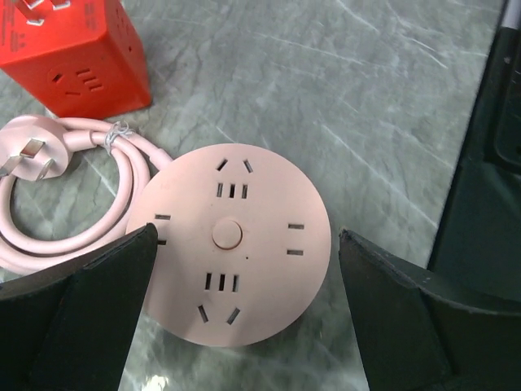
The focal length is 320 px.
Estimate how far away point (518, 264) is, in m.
0.17
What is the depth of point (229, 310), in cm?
15.6
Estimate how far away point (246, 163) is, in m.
0.17
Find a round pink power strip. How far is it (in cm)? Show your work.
Location: (239, 217)
Opposite edges: (210, 147), (254, 342)
Apparent size = sqrt((254 - 210)^2 + (342 - 147)^2) = 200 px
Actual size ≈ 10.1 cm
Distance from the camera = focal length * actual size / apparent size = 320 * 10.1 / 200 = 16.2 cm
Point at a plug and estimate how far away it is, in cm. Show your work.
Location: (35, 154)
Opposite edges: (36, 116), (36, 180)
Apparent size = 180 - 116 = 64 px
Actual size ≈ 3.7 cm
Distance from the camera = focal length * actual size / apparent size = 320 * 3.7 / 64 = 18.5 cm
